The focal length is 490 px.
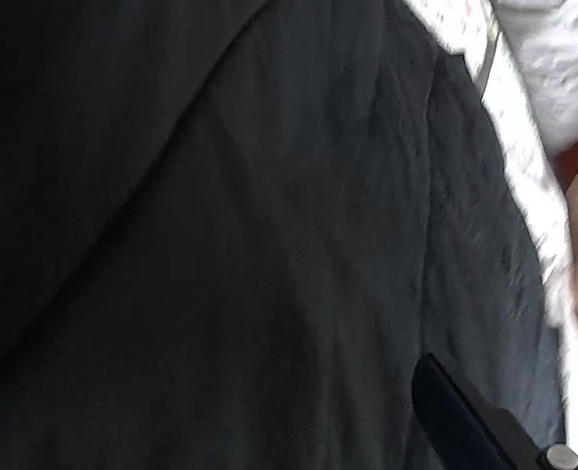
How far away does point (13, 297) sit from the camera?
6.5 cm

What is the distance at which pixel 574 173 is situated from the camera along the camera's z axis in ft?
2.894

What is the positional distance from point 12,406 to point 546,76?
3.062 feet

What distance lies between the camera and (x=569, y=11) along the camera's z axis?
67.6cm

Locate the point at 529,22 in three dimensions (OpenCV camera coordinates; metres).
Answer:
(0.424, -0.354, 0.704)

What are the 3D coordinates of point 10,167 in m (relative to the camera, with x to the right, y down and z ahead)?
(-0.044, -0.011, 0.068)

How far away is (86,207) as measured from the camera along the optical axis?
3.04 inches

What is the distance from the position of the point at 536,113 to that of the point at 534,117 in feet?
0.033

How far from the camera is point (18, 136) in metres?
0.070

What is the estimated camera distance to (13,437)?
0.196ft

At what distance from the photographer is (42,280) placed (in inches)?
2.74

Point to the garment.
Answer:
(115, 216)

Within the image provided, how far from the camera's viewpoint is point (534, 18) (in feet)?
2.283

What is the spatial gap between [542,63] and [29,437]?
36.09 inches
